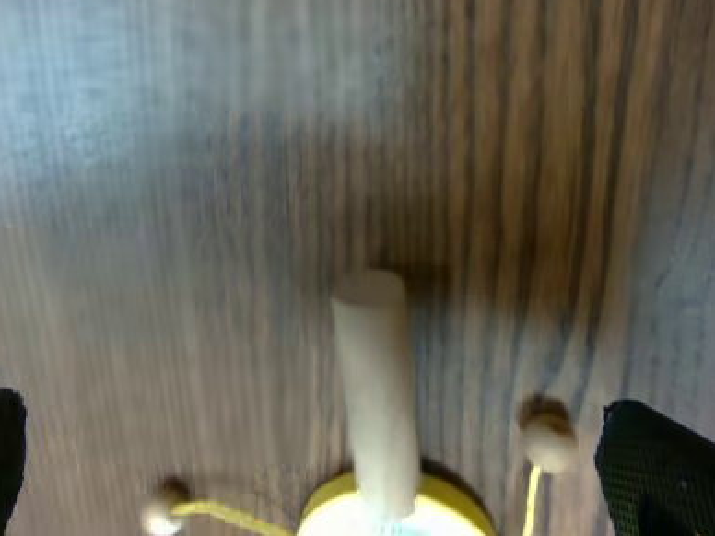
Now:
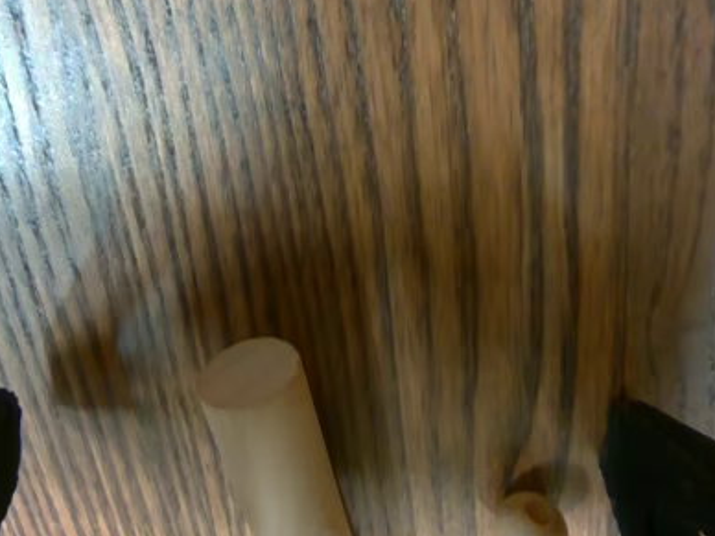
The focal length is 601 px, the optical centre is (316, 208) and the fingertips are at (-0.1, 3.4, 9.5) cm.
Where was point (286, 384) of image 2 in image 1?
[395, 299]
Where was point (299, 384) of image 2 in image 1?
[403, 300]
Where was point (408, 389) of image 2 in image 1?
[472, 325]
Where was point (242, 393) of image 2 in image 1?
[366, 299]
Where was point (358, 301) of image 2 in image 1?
[446, 253]
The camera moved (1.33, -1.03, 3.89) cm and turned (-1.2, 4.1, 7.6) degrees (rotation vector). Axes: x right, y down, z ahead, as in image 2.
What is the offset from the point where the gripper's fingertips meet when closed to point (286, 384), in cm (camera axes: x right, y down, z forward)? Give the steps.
Match in image 1: (395, 299)
Lens distortion: small
Without the rotation = (395, 299) rotated by (1.2, -4.1, -7.6) degrees = (362, 277)
Shift in y = 277 - 384 = -107 px
Pixels from centre = 277 - 208 = 69 px
Depth = (focal length * move down - pixels from centre * move ahead) / shift = (601 * (-1.03) - 69 * 3.89) / (-107) = (-619.03 - 268.41) / (-107) = -887.44 / (-107) = 8.3 cm
Right of the camera = (x - centre x) * depth / focal length = (286 - 316) * 8.3 / 601 = -0.4 cm
Down from the camera = (y - centre y) * depth / focal length = (384 - 208) * 8.3 / 601 = 2.4 cm
Offset = (right, down, depth) - fingertips = (-0.4, 2.4, 8.3) - (-0.1, 3.4, 9.5) = (-0.3, -1.0, -1.2) cm
Between the fingers? maybe
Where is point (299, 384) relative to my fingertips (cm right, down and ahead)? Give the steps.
Match in image 1: (403, 300)
Lens distortion: small
Without the rotation = (403, 300) rotated by (1.2, -4.1, -7.6) degrees = (370, 277)
Shift in y = 277 - 384 = -107 px
Pixels from centre = 277 - 208 = 69 px
Depth = (focal length * move down - pixels from centre * move ahead) / shift = (601 * (-1.03) - 69 * 3.89) / (-107) = (-619.03 - 268.41) / (-107) = -887.44 / (-107) = 8.3 cm
Right of the camera = (x - centre x) * depth / focal length = (299 - 316) * 8.3 / 601 = -0.2 cm
Down from the camera = (y - centre y) * depth / focal length = (384 - 208) * 8.3 / 601 = 2.4 cm
Offset = (right, down, depth) - fingertips = (-0.2, 2.4, 8.3) - (-0.1, 3.4, 9.5) = (-0.1, -1.0, -1.2) cm
Between the fingers? maybe
